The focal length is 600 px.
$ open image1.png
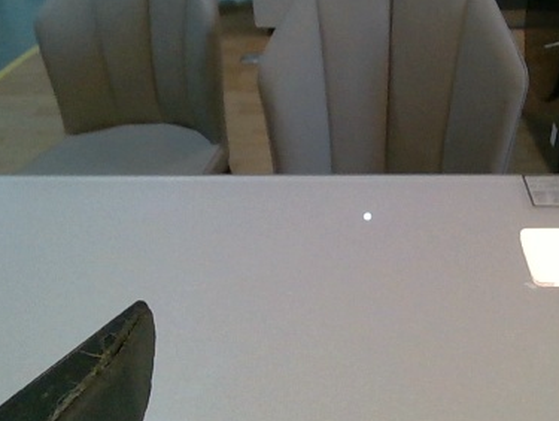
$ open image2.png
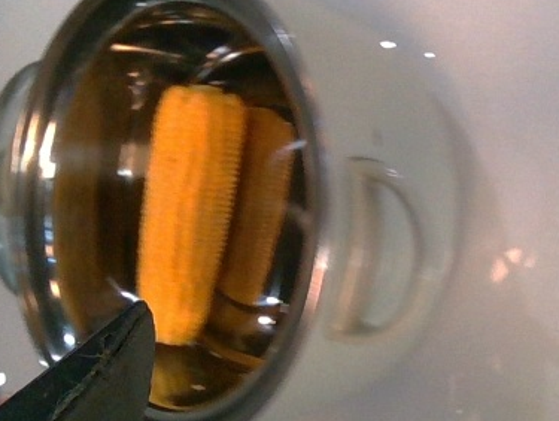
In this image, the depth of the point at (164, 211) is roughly 31.7 centimetres.
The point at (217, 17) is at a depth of 32.2 centimetres.
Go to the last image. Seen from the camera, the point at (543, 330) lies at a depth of 30.9 centimetres.
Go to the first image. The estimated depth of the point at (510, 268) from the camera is 64.1 centimetres.
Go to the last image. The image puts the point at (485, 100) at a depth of 33.0 centimetres.
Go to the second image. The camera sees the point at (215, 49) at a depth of 37.3 centimetres.
